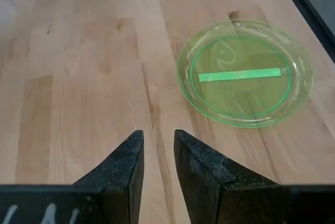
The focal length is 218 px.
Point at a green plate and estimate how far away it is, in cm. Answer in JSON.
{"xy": [244, 73], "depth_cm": 27.7}
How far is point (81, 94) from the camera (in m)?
0.311
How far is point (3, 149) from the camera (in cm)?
29.8
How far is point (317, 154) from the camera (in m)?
0.222
